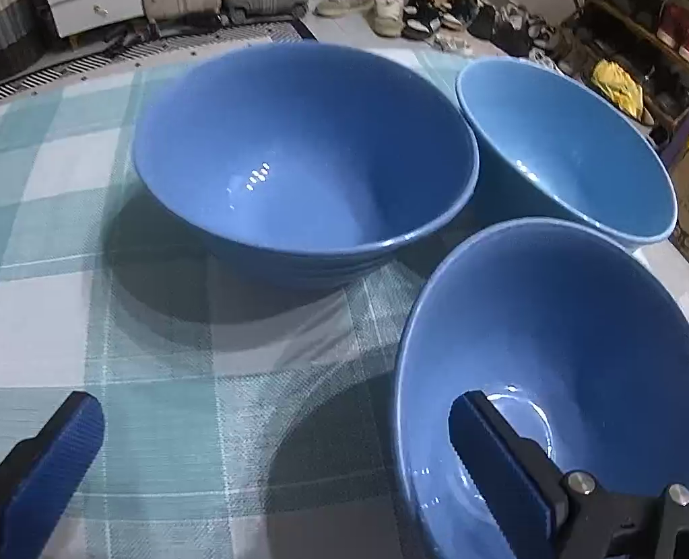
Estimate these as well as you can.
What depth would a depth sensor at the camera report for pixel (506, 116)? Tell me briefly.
Approximately 27.7 cm.

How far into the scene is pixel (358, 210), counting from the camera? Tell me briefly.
25.6 cm.

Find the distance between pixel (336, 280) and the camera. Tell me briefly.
Approximately 19.2 cm.

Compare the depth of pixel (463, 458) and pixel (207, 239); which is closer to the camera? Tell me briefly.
Pixel (463, 458) is closer.

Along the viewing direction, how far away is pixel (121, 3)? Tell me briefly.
Roughly 109.7 cm from the viewpoint.

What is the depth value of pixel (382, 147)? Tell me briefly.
Looks like 24.8 cm.

